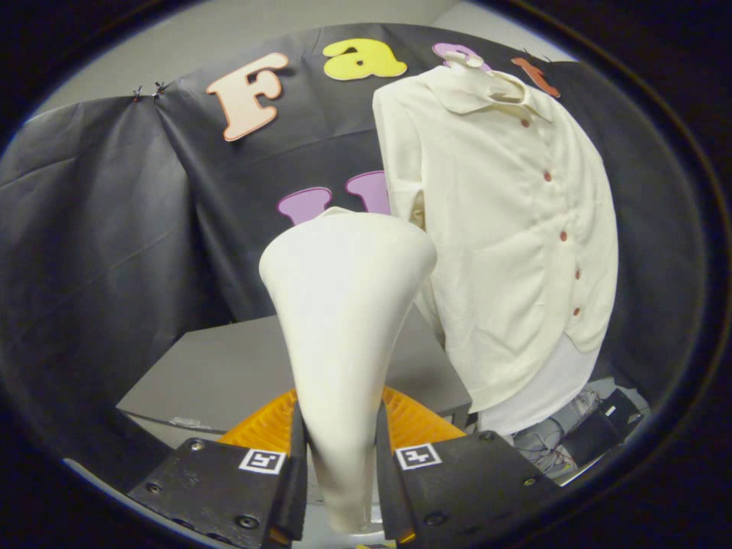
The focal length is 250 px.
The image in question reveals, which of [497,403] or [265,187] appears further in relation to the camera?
[265,187]

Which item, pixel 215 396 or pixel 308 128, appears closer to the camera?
pixel 215 396

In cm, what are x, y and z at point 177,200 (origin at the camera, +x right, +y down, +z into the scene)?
(-46.3, -22.1, 46.8)

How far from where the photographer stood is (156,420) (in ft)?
0.590

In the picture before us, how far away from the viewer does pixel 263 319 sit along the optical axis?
18.51 inches

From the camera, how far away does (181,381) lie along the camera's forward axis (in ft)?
0.892

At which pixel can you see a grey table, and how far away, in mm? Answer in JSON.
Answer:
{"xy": [214, 374], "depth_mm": 291}

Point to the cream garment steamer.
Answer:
(344, 320)

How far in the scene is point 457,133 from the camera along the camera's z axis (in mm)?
248

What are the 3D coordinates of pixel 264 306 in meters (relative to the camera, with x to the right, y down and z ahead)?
(-0.279, 0.101, 0.642)

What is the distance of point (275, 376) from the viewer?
0.277 m

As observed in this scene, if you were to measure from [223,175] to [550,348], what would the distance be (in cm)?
83.3

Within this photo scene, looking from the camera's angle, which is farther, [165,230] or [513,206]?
[165,230]

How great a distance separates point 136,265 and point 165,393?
364 millimetres

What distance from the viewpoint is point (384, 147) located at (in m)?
0.273

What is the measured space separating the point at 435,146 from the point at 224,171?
1.771 feet

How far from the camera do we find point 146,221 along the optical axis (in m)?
0.418

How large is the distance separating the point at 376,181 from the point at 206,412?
618 mm

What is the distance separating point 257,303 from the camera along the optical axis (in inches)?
24.89

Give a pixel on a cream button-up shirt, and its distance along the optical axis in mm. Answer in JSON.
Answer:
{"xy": [512, 236], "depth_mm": 278}
